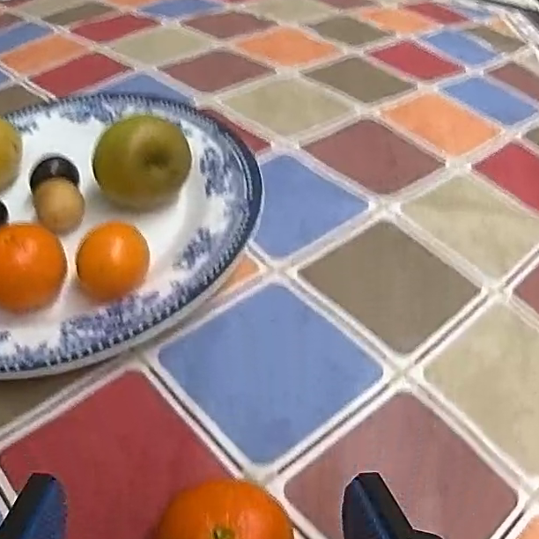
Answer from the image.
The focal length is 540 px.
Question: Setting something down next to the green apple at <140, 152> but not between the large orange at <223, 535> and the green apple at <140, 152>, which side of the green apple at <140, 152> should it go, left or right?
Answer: Left.

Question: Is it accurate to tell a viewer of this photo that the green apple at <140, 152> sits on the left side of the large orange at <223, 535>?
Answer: Yes.

